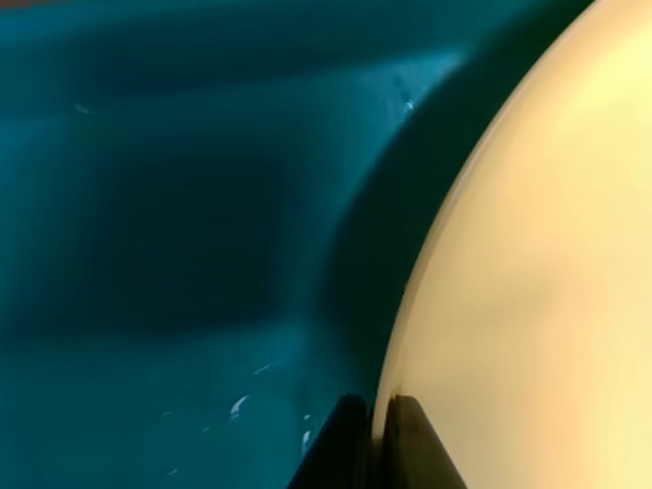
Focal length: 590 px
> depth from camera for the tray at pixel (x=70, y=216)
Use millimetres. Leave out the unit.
116
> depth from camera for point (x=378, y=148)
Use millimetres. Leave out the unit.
115
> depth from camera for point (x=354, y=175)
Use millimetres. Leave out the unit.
116
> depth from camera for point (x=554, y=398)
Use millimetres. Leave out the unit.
110
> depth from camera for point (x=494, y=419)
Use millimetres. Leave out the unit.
108
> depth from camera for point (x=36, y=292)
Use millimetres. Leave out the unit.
119
